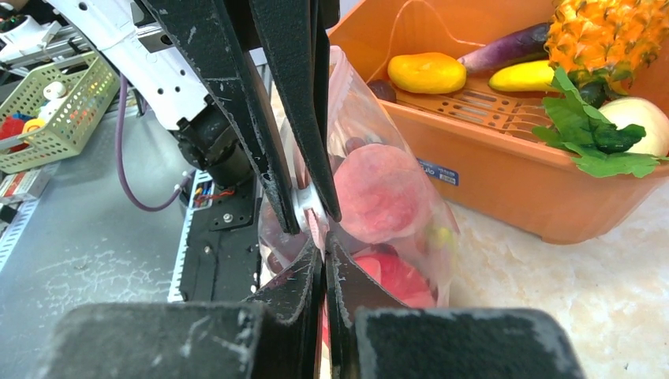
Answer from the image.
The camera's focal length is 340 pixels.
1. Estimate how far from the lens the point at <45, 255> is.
Measured from the camera, the point at <45, 255> is 566 millimetres away.
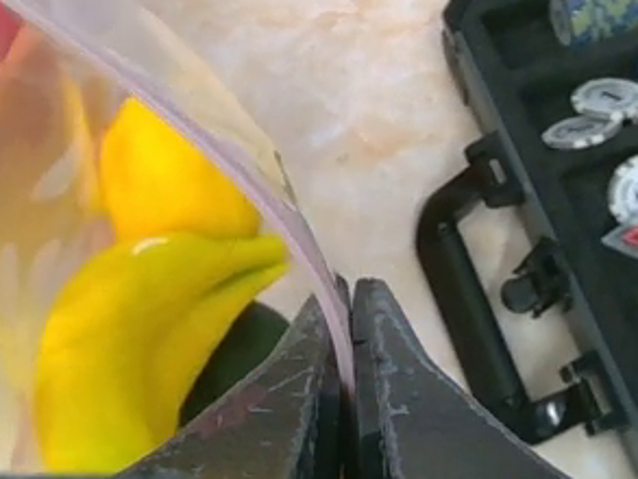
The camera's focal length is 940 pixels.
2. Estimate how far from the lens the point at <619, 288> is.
Measured from the camera, the point at <619, 288> is 442 millimetres away.
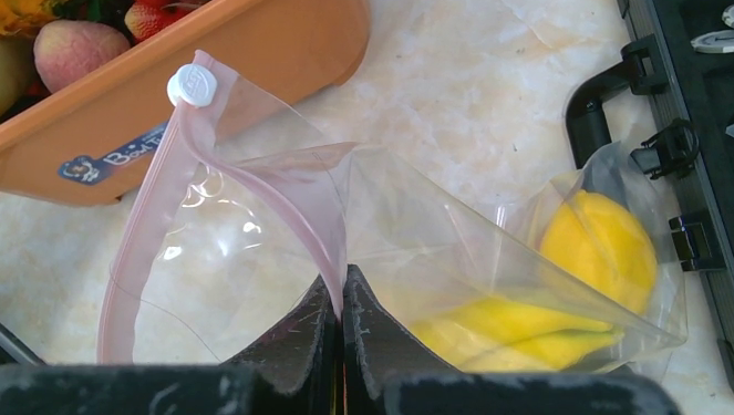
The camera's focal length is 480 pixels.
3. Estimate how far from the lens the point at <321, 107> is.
Measured from the camera, the point at <321, 107> is 425 millimetres away.
